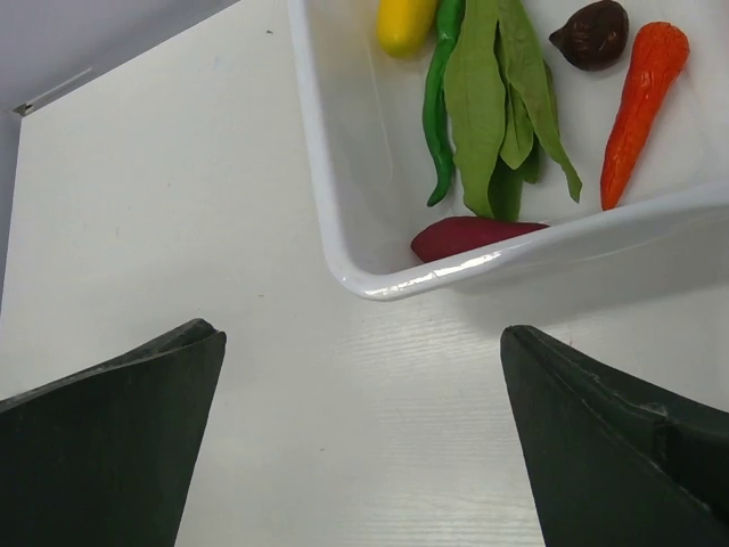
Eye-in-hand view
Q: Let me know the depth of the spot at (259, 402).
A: approx. 498 millimeters
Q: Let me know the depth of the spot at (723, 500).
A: approx. 58 millimeters
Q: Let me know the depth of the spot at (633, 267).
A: approx. 365 millimeters
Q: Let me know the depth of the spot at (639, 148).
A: approx. 359 millimeters
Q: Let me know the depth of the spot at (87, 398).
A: approx. 86 millimeters
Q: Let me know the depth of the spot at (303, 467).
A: approx. 461 millimeters
